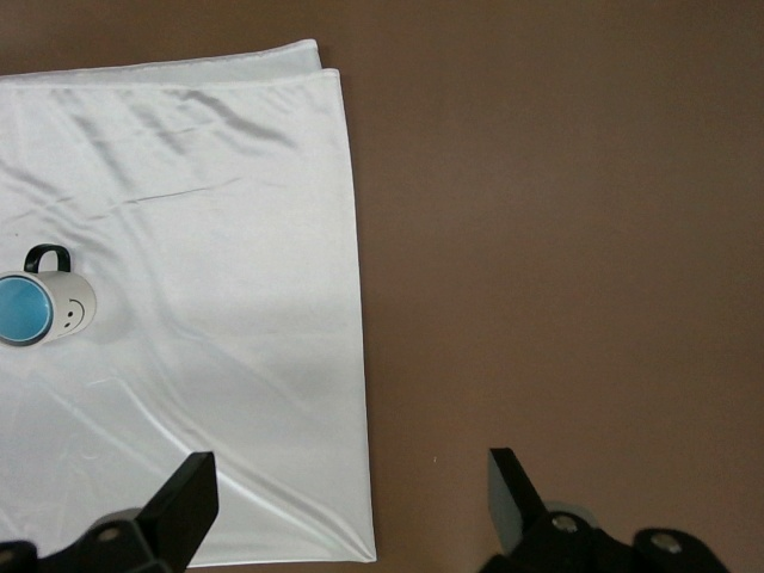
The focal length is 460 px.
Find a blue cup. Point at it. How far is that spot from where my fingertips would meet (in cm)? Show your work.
Where the fingertips would meet: at (354, 456), depth ≈ 16.4 cm
Blue cup: at (24, 308), depth ≈ 54.1 cm
Forward = object depth − fingertip depth = 54.1 − 16.4 = 37.7 cm
Right of the fingertips ≈ -41.5 cm
Down from the fingertips ≈ -3.6 cm
Straight-line distance = √(forward² + right² + down²) = √(37.7² + (-41.5)² + (-3.6)²) = 56.2 cm
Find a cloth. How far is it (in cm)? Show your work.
Position in the image: (216, 239)
Opposite edges: (54, 309), (361, 300)
Size in pixels = √((361 − 54)² + (309 − 300)²) = 307 px
True size ≈ 37.5 cm
Depth = focal length × true size / size in pixels = 460 × 37.5 / 307 = 56.2 cm
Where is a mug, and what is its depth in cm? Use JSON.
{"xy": [75, 313], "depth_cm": 58.6}
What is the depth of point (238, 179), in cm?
60.8
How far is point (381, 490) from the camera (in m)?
0.657
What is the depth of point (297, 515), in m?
0.658
